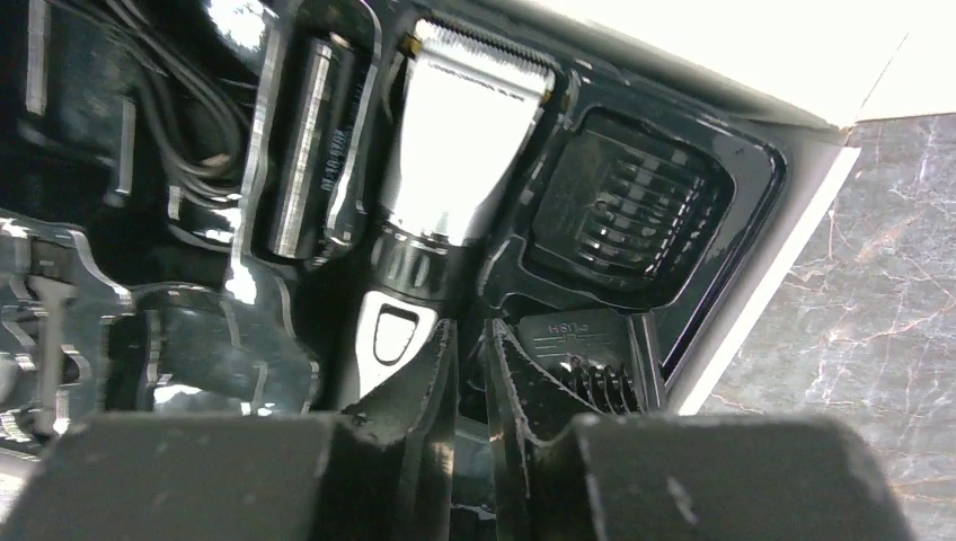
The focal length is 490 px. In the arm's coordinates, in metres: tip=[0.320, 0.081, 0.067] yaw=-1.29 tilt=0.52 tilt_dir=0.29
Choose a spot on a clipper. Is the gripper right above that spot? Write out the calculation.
Clipper: pixel (479, 87)
Going straight down, the gripper lands at: (472, 309)
Offset right in the picture ≈ 0.002 m
Offset up in the picture ≈ 0.069 m
Picture right, in the arm's axes = (cos(yaw), sin(yaw)) = (cos(-1.29), sin(-1.29)) = (0.277, -0.961)
Picture up, in the arm's axes = (-sin(yaw), cos(yaw)) = (0.961, 0.277)
Move = offset right * picture right + offset up * picture up = 0.002 * (0.277, -0.961) + 0.069 * (0.961, 0.277) = (0.067, 0.017) m
New position = tip + move = (0.320, 0.081) + (0.067, 0.017) = (0.387, 0.098) m
Length of the move = sqrt(0.067^2 + 0.017^2) = 0.069 m
Lined up (within 0.02 m)? 0.069 >= 0.02, so no
